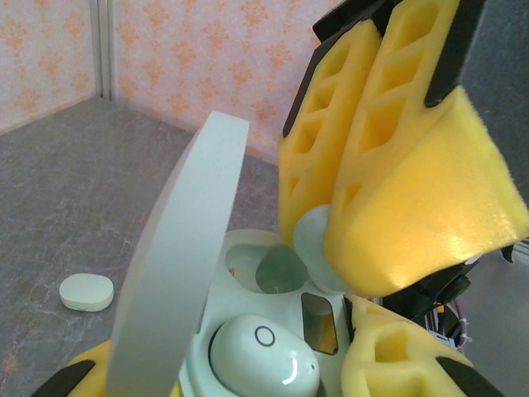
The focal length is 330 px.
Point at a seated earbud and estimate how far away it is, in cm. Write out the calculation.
Pixel: (264, 361)
Opposite edges: (209, 355), (314, 355)
Size in the image = 314 - 209 = 105 px
Physical size ≈ 2.0 cm
Distance = focal length * physical size / size in the image = 330 * 2.0 / 105 = 6.3 cm
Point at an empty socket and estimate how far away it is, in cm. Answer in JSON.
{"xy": [280, 272], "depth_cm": 9.3}
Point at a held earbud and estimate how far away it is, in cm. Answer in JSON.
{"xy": [316, 241], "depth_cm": 6.9}
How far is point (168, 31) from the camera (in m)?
0.717
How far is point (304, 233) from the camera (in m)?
0.072
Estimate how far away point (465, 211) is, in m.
0.058
